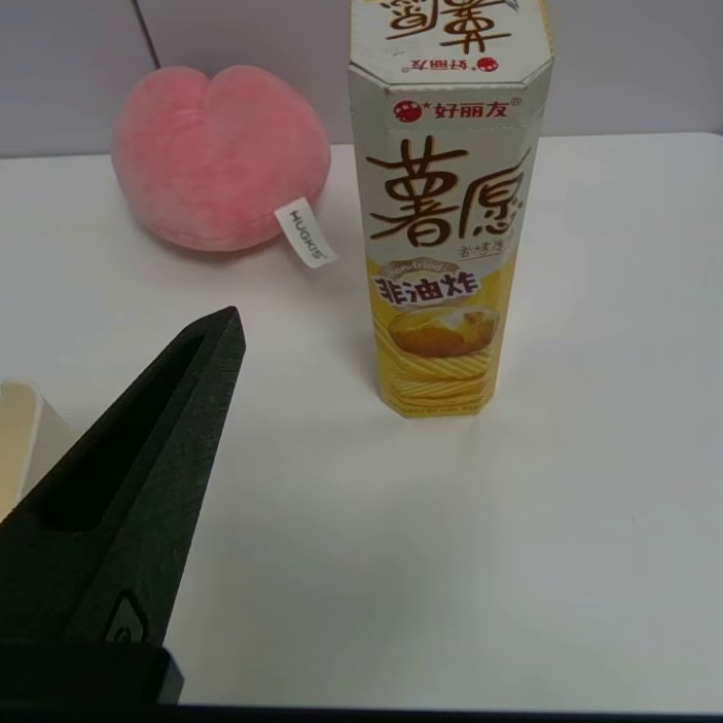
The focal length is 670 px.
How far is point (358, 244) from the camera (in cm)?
43.2
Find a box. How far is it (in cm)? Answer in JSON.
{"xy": [449, 71], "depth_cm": 18.5}
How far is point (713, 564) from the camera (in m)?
0.323
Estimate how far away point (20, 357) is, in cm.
38.0
